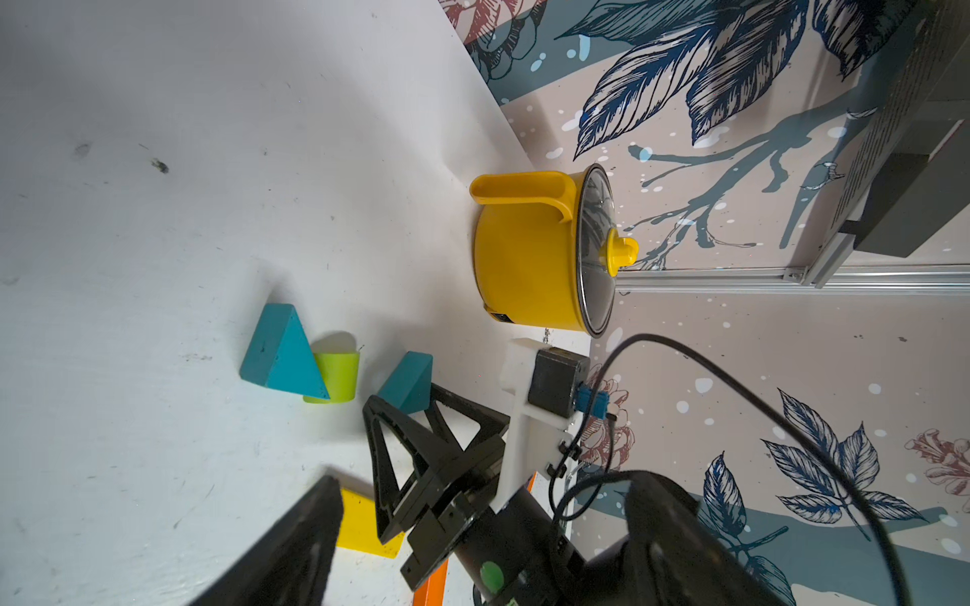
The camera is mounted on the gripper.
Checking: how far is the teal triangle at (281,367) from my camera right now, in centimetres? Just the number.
17.7

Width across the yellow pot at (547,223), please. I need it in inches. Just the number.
6.7

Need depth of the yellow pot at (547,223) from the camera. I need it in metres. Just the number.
0.319

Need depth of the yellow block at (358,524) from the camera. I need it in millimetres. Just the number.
237

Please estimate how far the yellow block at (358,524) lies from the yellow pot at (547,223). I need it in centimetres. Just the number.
27.1

